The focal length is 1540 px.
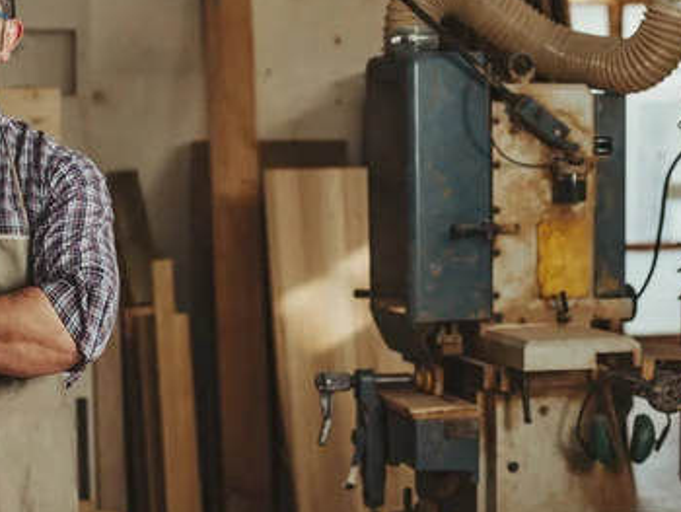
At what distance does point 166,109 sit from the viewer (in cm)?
482

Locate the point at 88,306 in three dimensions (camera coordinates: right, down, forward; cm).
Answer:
(-35, 7, 213)

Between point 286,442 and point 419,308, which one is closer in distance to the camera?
point 419,308

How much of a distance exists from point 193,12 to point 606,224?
6.02ft

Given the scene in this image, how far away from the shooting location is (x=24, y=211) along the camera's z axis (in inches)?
86.4

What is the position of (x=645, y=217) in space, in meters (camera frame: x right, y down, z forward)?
(1.60, -0.20, 8.17)

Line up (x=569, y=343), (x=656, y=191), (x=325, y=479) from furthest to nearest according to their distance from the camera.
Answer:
(x=656, y=191) > (x=325, y=479) > (x=569, y=343)

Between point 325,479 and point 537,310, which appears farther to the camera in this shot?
point 325,479

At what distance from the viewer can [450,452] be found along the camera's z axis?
3.26 m

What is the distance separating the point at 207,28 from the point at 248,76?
0.65ft

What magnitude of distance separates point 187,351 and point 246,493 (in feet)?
1.59

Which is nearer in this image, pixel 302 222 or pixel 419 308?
pixel 419 308

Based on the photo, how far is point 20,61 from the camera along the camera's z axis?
4.70 m

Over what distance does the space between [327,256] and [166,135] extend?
25.6 inches

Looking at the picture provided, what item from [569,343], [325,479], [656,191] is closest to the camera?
[569,343]

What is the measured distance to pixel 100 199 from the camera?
2.23m

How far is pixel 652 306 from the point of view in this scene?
792 centimetres

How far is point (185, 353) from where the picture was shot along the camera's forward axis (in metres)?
4.59

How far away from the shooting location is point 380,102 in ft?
11.5

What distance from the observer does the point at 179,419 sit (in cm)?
458

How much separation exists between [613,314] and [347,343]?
1.31m

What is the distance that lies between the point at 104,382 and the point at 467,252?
1588 millimetres

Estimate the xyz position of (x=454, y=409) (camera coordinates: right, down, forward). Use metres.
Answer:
(0.24, 0.32, 3.24)
